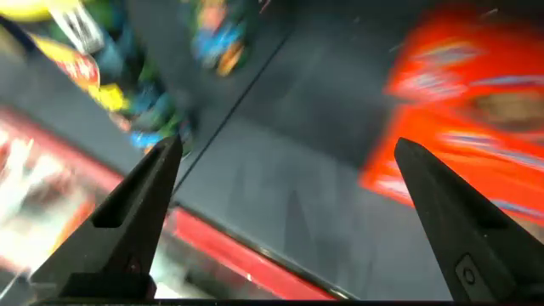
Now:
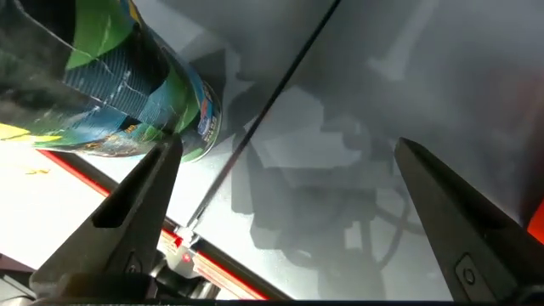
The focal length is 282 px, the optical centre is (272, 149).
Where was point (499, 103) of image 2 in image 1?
[358, 116]
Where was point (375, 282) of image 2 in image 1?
[288, 220]
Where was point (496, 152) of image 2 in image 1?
[359, 142]
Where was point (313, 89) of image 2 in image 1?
[249, 117]
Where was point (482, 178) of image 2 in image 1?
[352, 157]
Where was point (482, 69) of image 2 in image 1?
[347, 100]
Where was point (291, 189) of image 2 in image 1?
[236, 170]
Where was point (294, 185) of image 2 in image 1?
[238, 168]
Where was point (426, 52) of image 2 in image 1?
[314, 94]
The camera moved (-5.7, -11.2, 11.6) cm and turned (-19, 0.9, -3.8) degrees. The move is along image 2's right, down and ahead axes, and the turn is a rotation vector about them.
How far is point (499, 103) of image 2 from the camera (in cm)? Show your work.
Match in image 1: (358, 116)
Lens distortion: small
Without the rotation = (358, 116) rotated by (19, -0.9, 3.8) degrees = (367, 20)
Parallax in x = 367 − 499 = -132 px
Pixels from centre = 367 − 272 = 95 px
Depth = (focal length × move right − pixels from centre × move ahead) / parallax = (282 × (-5.7) − 95 × 11.6) / (-132) = (-1607.4 − 1102) / (-132) = -2709.4 / (-132) = 20.5 cm
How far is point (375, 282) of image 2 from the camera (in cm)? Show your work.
Match in image 1: (288, 220)
Lens distortion: small
Without the rotation = (288, 220) rotated by (19, -0.9, 3.8) degrees = (282, 126)
Parallax in y = 126 − 282 = -156 px
Pixels from centre = 126 − 149 = -23 px
Depth = (focal length × move down − pixels from centre × move ahead) / parallax = (282 × (-11.2) − (-23) × 11.6) / (-156) = (-3158.4 − (-266.8)) / (-156) = -2891.6 / (-156) = 18.5 cm
